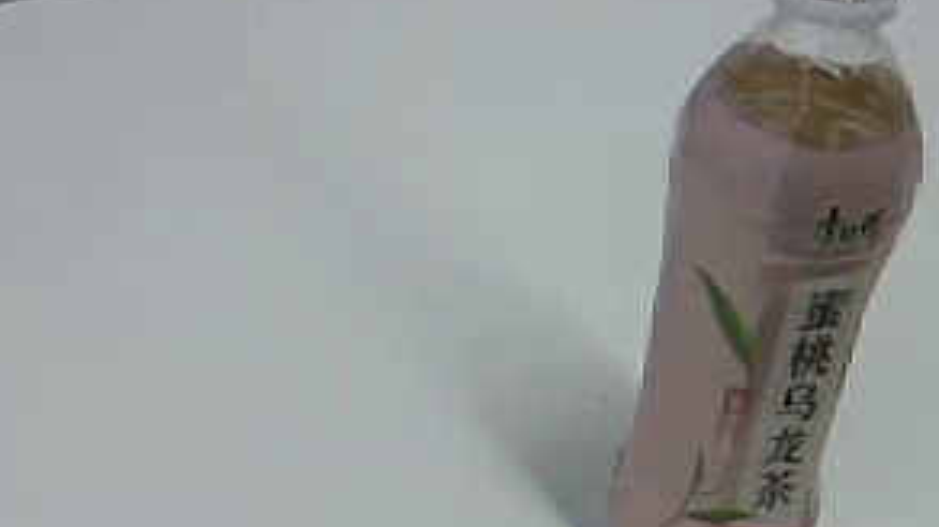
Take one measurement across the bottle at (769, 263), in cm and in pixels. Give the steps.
True size: about 4.7 cm
Edges: (666, 234), (870, 292)
Size in the image = sqrt((870 - 666)^2 + (292 - 234)^2) = 212 px
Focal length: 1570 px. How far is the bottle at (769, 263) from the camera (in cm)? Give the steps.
Distance from the camera = focal length * true size / size in the image = 1570 * 4.7 / 212 = 34.8 cm
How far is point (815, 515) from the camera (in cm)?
41.2
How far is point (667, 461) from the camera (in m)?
0.390
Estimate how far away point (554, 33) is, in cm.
63.3
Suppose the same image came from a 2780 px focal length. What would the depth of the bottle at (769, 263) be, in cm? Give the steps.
Distance from the camera = focal length * true size / size in the image = 2780 * 4.7 / 212 = 61.6 cm
